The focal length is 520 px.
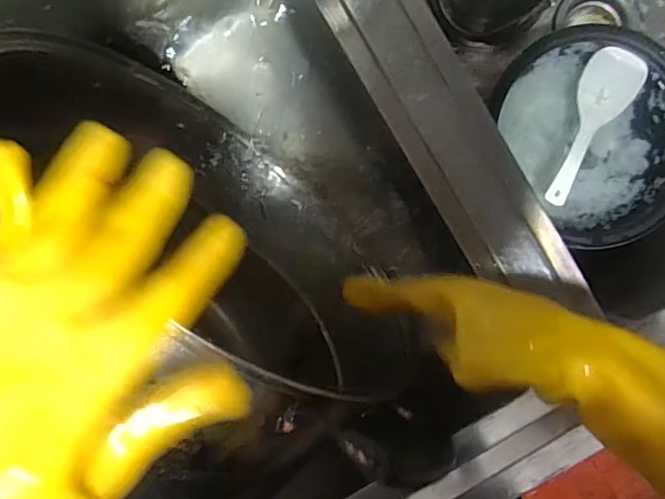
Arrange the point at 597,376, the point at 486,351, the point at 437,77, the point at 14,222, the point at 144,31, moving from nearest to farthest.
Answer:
the point at 14,222 < the point at 597,376 < the point at 486,351 < the point at 437,77 < the point at 144,31

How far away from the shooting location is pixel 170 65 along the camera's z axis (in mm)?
595

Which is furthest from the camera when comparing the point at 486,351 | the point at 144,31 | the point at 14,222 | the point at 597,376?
the point at 144,31

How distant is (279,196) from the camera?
597 millimetres

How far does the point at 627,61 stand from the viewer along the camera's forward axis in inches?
21.08

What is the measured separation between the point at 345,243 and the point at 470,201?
202 mm

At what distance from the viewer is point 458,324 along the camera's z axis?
0.355 metres

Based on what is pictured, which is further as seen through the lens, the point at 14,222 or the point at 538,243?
the point at 538,243

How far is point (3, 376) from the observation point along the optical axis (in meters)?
0.214

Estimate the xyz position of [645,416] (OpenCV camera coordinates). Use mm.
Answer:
(179, 95, 284)

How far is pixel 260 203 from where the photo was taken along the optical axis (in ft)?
1.974

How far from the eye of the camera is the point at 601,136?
1.948 ft

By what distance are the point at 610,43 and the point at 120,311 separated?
1.806 ft

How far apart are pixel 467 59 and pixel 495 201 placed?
313 mm

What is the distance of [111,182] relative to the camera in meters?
0.251

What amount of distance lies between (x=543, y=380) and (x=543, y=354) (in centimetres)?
1.6

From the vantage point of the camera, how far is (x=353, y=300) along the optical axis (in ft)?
1.416

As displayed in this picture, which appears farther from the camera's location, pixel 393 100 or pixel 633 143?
pixel 633 143

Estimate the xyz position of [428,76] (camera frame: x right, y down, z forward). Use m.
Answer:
(0.076, -0.136, 0.406)

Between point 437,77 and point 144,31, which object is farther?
point 144,31

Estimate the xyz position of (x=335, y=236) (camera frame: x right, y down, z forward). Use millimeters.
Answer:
(4, -15, 596)

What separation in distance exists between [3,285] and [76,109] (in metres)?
0.374

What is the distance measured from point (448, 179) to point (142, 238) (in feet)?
0.837
